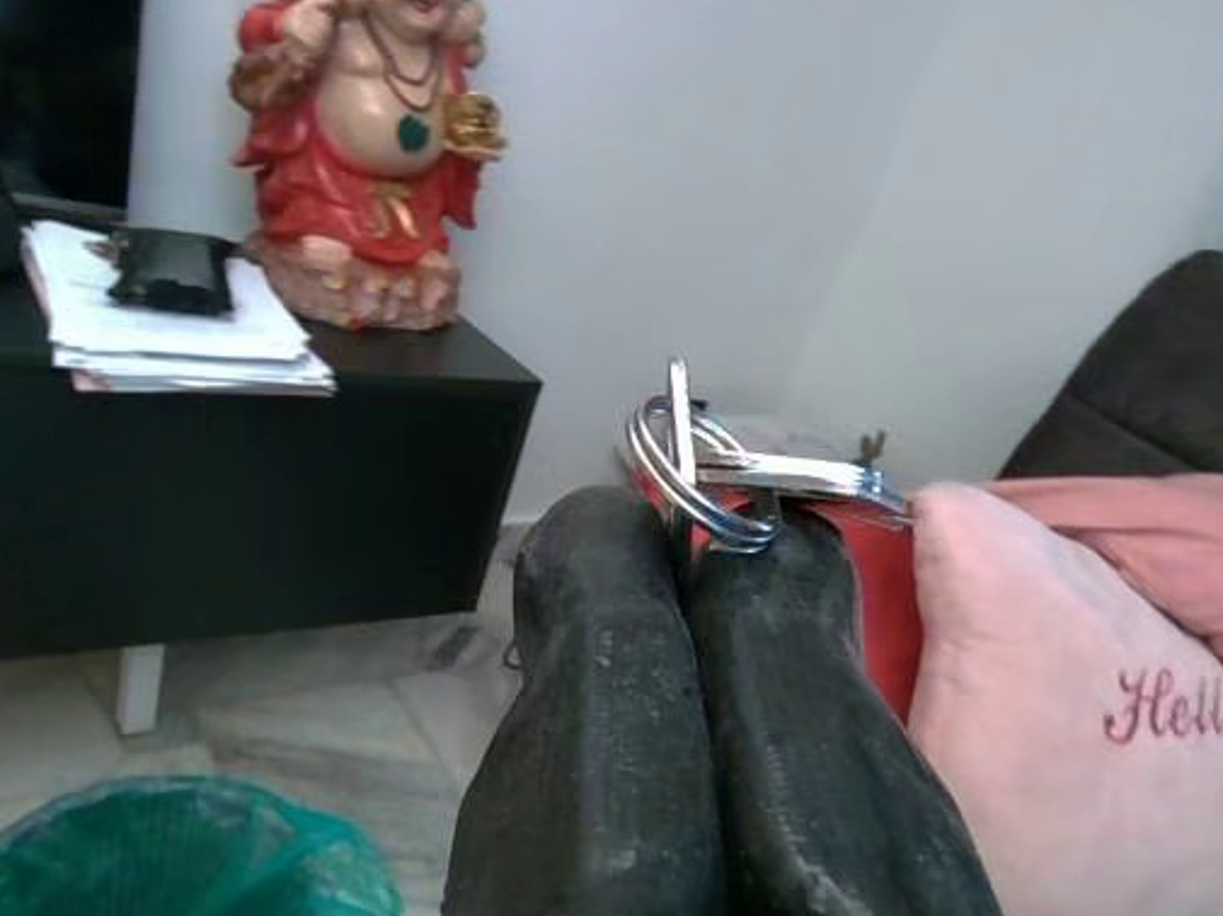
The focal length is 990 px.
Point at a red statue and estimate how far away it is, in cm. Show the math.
Location: (369, 134)
Endpoints: (245, 135), (500, 135)
Size in the image = 500 - 245 = 255 px
Actual size ~ 29.5 cm
Distance = focal length * actual size / size in the image = 990 * 29.5 / 255 = 114.5 cm
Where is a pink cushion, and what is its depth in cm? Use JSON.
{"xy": [1093, 737], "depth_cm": 70.5}
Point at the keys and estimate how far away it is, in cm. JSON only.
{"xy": [800, 476], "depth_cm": 9.2}
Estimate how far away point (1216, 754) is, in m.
0.731
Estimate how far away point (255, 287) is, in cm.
109.0
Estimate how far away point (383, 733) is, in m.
1.405
